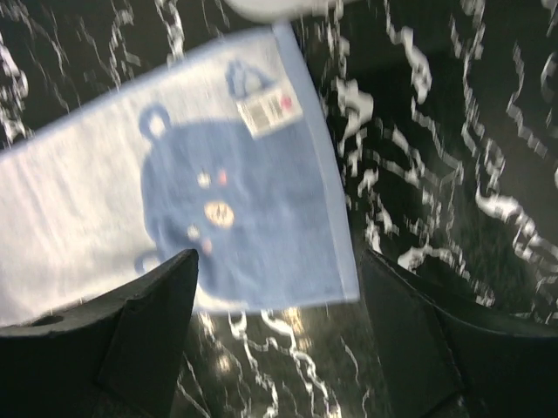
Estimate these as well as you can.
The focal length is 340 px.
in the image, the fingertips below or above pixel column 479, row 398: above
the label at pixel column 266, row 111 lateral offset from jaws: left: 11 millimeters
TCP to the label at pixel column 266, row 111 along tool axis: 175 millimeters
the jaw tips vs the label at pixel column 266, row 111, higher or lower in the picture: lower
